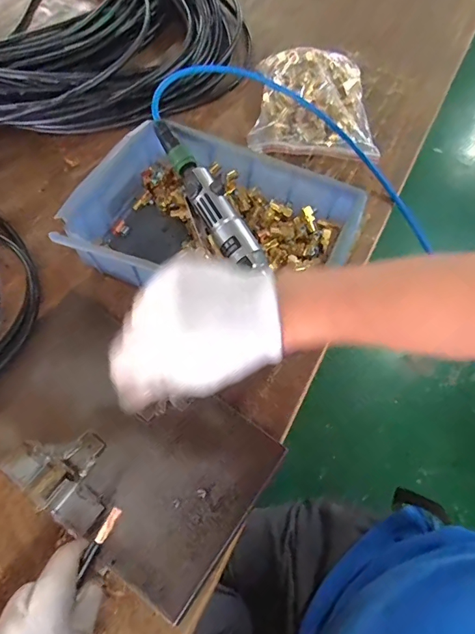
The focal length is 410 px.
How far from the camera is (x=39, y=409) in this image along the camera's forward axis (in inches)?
15.93

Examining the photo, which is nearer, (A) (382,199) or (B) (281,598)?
(B) (281,598)

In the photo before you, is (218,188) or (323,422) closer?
(218,188)

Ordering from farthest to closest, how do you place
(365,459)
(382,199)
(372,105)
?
(365,459) → (372,105) → (382,199)

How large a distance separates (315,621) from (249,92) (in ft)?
2.44

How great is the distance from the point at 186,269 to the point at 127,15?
2.198ft

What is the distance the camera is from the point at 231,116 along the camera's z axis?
65.8 cm

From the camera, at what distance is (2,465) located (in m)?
0.38

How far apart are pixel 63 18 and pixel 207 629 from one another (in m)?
1.01

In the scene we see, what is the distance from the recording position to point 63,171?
1.920 ft

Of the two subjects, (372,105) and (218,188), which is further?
(372,105)

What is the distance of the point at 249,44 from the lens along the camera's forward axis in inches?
30.33

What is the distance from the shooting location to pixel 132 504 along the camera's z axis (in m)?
0.37

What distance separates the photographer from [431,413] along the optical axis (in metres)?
1.20

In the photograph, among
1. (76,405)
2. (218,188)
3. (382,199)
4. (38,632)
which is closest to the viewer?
(38,632)

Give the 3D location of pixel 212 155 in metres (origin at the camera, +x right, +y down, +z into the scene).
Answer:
(-0.032, -0.206, 0.525)

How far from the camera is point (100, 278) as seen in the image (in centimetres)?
50.3

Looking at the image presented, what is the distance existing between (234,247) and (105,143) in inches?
12.78

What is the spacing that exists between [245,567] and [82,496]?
26.5 cm

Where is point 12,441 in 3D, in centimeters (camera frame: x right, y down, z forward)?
(-21.1, 11.7, 38.6)

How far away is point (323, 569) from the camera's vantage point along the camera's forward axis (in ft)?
1.61

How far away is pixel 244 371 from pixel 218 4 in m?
0.80

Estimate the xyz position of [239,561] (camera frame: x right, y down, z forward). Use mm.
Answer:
(3, 316, 530)
